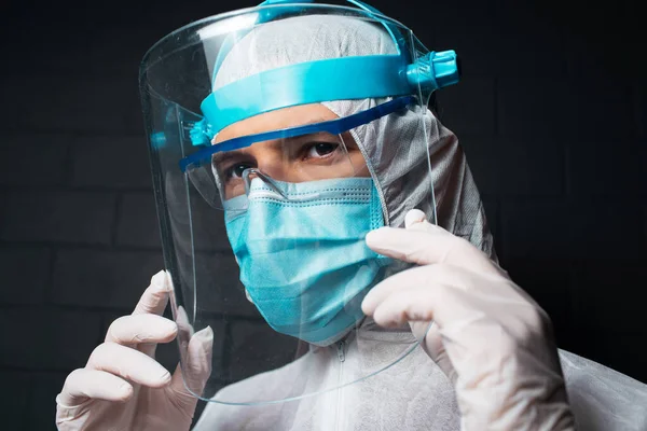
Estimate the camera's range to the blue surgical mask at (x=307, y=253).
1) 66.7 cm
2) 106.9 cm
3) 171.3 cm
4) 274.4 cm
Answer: 1
